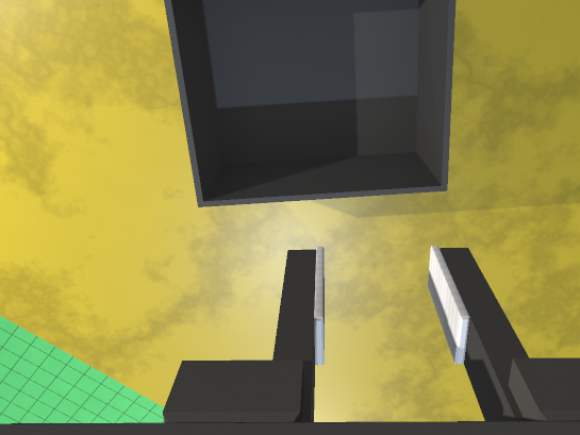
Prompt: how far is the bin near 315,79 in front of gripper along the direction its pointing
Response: 11.6 in

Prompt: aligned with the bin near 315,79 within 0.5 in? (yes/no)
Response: no

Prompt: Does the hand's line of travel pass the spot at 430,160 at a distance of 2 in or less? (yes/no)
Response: no

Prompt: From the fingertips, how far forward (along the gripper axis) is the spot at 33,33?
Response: 11.4 in

